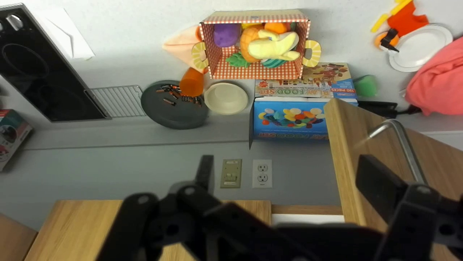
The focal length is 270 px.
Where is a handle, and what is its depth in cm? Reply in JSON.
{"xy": [312, 44], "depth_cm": 67.7}
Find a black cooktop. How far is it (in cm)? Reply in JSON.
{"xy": [36, 69], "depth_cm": 94.8}
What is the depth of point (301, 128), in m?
0.821
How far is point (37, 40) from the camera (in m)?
0.849
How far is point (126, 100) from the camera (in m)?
1.046
